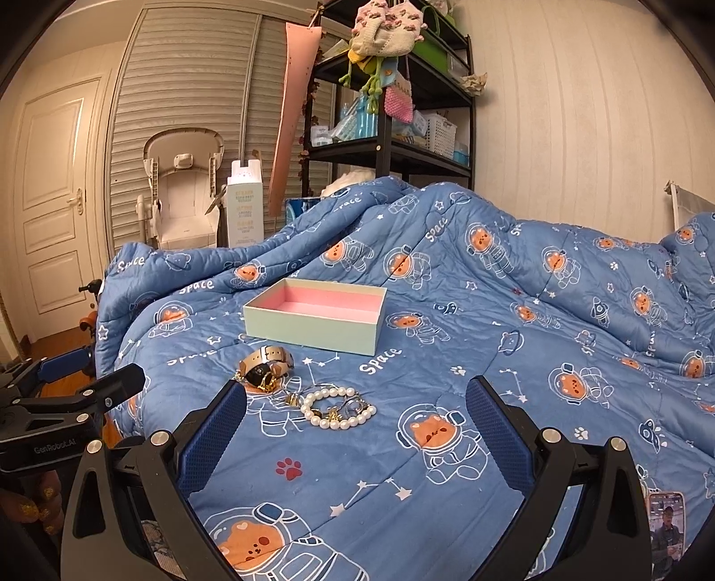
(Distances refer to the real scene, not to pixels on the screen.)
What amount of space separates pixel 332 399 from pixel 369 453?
0.276 feet

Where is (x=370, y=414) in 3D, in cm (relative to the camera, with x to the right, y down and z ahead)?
(1.4, 11.4, 26.0)

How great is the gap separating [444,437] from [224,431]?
0.221 metres

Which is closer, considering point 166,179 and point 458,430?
point 458,430

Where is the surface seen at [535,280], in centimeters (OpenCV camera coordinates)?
(39.0, -4.5, 51.0)

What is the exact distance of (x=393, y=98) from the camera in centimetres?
73.4

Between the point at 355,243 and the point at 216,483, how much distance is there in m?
0.507

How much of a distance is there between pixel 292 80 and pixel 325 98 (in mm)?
1203

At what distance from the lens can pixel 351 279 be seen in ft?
1.938

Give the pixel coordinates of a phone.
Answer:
[668,523]

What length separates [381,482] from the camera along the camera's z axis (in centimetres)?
18.5

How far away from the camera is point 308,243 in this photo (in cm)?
59.7

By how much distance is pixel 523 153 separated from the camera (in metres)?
1.094

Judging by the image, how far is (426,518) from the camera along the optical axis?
0.150 meters

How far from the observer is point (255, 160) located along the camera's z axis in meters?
0.746

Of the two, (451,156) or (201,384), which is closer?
(201,384)

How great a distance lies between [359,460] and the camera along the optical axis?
20.5 cm

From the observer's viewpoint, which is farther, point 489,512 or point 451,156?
point 451,156
